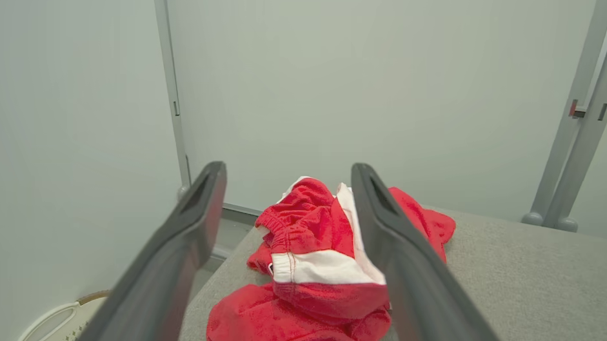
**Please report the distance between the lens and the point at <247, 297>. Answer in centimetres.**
27.7

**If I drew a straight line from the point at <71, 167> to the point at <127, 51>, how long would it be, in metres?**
0.233

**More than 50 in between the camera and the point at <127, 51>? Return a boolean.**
False

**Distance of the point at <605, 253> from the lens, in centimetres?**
40.3

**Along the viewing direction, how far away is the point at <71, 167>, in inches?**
19.2

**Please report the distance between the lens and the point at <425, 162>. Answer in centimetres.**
76.2

